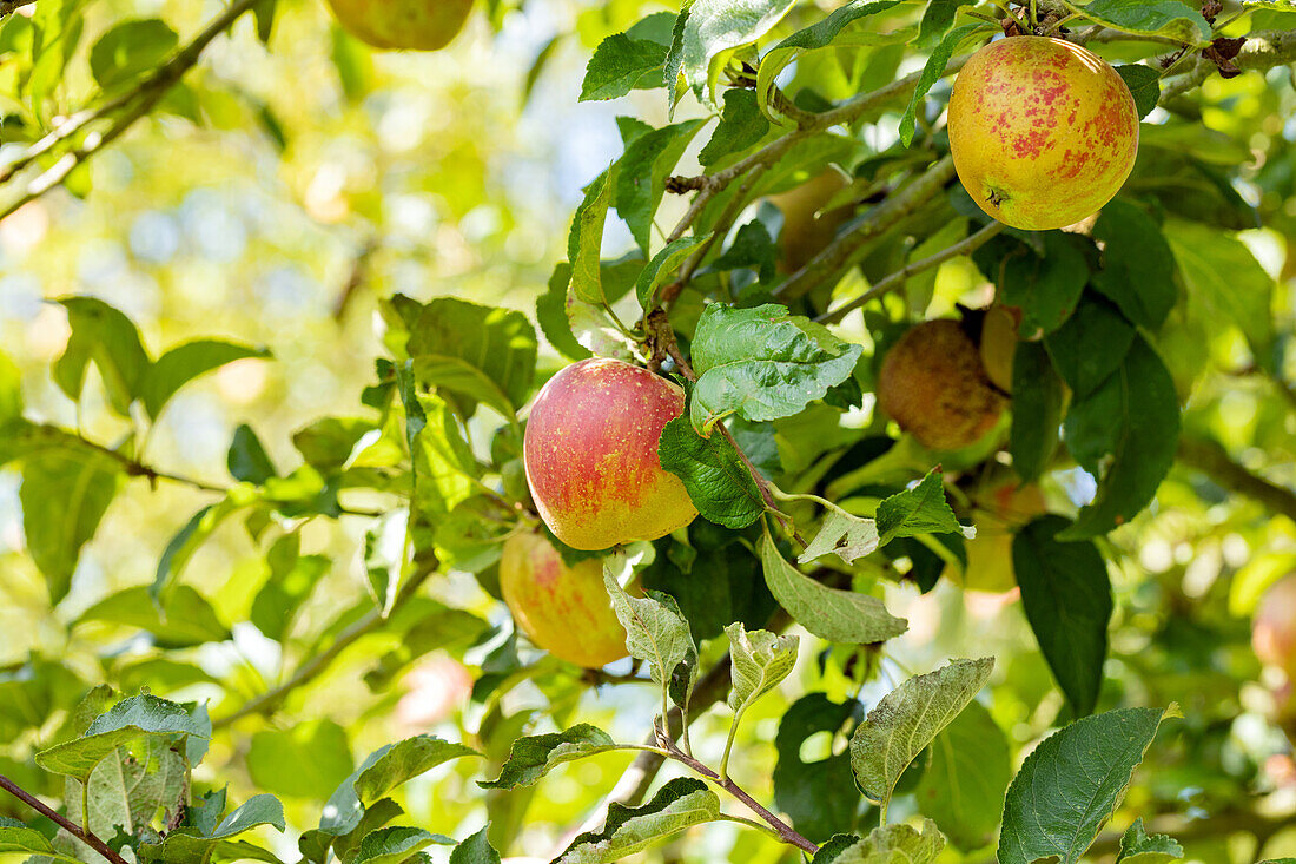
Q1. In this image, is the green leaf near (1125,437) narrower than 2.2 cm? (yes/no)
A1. no

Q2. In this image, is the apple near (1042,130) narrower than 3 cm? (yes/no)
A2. no

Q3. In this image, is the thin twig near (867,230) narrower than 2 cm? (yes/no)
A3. yes

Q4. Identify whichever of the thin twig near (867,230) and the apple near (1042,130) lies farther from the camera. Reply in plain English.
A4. In this photo, of the thin twig near (867,230) and the apple near (1042,130), the more distant one is the thin twig.

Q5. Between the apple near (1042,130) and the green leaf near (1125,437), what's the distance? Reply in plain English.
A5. The straight-line distance between the apple near (1042,130) and the green leaf near (1125,437) is 24.5 cm.

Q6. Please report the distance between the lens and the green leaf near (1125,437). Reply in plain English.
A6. Along the camera's viewing axis, the green leaf near (1125,437) is 74.8 cm out.

